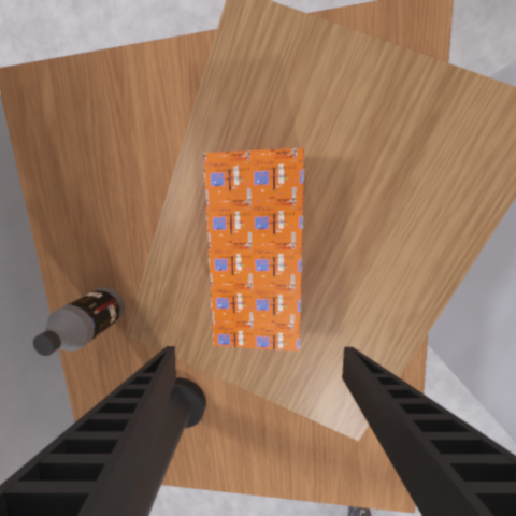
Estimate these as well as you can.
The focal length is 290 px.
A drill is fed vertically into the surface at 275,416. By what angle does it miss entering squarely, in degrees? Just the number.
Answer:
0
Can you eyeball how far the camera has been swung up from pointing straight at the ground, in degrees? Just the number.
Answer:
14
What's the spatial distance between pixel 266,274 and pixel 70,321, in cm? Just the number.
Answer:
27.6
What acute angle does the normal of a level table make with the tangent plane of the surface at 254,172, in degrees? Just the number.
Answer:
90
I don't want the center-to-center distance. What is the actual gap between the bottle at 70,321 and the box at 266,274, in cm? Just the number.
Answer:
17.9
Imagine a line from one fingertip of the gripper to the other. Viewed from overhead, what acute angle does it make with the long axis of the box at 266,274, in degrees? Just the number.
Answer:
88
